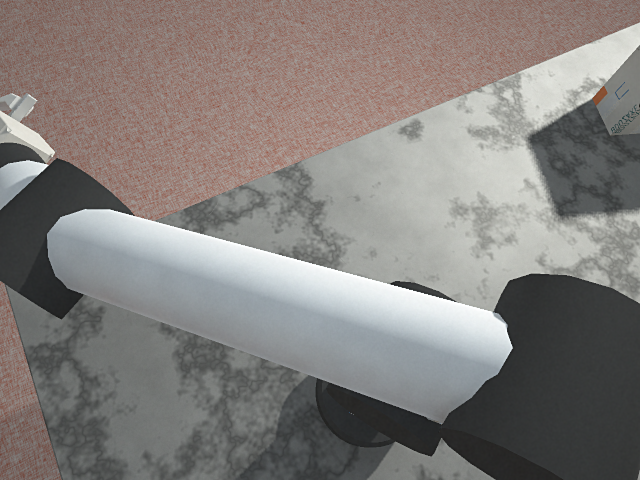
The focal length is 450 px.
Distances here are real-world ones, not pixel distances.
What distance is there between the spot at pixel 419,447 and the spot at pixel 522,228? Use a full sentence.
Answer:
Taking depth into account, the spot at pixel 419,447 and the spot at pixel 522,228 are 14.2 inches apart.
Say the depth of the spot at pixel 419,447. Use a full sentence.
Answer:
The camera sees the spot at pixel 419,447 at a depth of 11.1 inches.
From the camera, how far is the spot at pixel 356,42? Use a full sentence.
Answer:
The spot at pixel 356,42 is at a depth of 76.1 inches.
